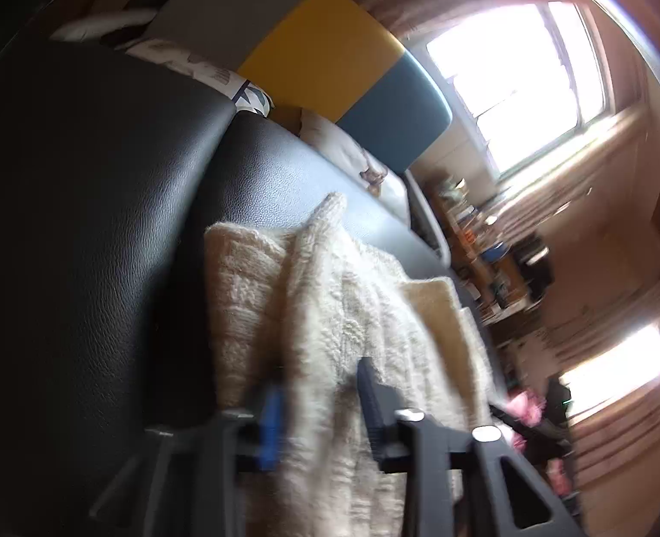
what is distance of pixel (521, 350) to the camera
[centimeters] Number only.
223.7
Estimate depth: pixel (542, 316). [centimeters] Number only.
221.4
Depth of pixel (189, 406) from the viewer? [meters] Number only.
0.111
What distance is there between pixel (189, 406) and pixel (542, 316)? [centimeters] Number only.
326.0
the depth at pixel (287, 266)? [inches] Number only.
5.4
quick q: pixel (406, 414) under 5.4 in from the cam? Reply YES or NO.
YES
